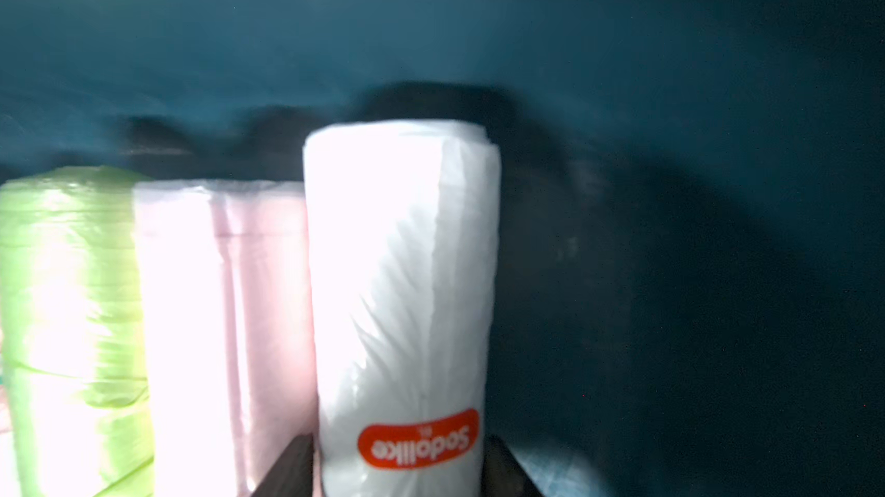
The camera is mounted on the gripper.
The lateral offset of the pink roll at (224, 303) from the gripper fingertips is 3.9cm to the left.
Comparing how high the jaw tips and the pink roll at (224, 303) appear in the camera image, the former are lower.
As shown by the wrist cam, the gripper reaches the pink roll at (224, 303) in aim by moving up.
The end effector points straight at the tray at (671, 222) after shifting 6.4cm to the right and 5.8cm up.
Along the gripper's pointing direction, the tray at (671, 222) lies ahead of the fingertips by 1.5cm.
